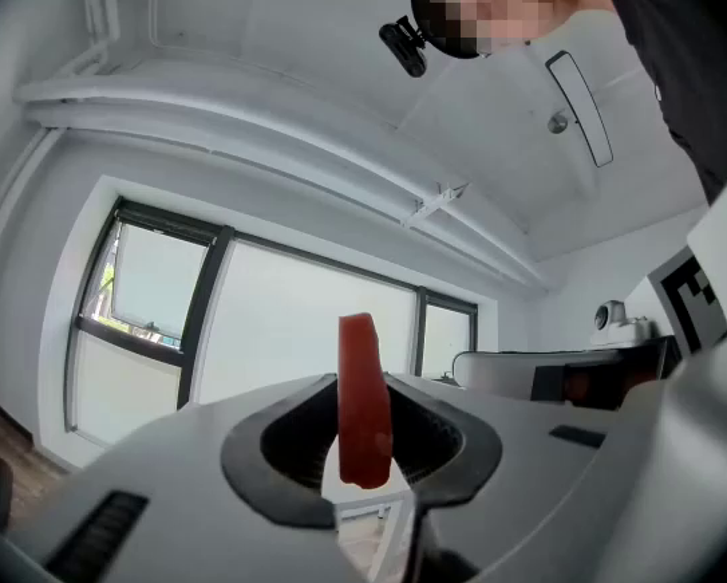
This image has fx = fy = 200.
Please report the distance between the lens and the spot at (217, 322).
Estimated at 111.5 centimeters.
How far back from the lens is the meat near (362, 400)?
7.2 centimeters or so.
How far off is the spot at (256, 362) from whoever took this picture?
The depth is 119.6 centimeters.
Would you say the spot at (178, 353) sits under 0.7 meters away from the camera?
no
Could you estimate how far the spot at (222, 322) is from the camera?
The depth is 113.2 centimeters.
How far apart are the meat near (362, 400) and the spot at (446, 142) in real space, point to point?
Best guess: 229.9 centimeters.
